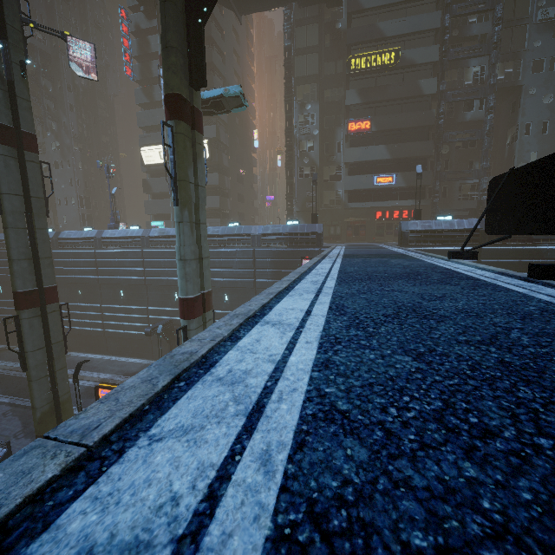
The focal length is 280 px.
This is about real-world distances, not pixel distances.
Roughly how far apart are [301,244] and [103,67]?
5646 cm

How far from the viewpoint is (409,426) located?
1310mm

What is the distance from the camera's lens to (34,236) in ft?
53.4

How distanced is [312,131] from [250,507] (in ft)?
122

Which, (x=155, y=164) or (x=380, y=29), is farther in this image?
(x=155, y=164)

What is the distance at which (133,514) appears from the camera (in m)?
0.91

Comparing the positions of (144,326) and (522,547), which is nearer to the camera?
(522,547)

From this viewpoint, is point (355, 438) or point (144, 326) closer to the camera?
point (355, 438)

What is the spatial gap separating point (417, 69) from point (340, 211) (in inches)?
627

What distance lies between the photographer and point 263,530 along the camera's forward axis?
86 cm

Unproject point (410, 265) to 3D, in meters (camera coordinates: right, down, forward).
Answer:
(3.83, -0.34, 7.98)

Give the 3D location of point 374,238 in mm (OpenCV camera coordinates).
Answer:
(11390, -4648, 32688)

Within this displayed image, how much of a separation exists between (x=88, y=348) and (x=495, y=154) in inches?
2127

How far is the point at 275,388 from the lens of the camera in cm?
166

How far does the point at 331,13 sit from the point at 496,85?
19.9 meters

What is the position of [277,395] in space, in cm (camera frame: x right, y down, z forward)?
(0, 67, 159)

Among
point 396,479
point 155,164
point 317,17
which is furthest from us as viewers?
point 155,164

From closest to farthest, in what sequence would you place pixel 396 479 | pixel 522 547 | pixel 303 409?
pixel 522 547 → pixel 396 479 → pixel 303 409

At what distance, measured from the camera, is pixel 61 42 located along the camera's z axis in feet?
144

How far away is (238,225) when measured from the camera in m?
26.5

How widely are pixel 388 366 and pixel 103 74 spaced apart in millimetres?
70946

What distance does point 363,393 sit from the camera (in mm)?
1590

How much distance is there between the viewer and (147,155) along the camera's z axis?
38.8 m
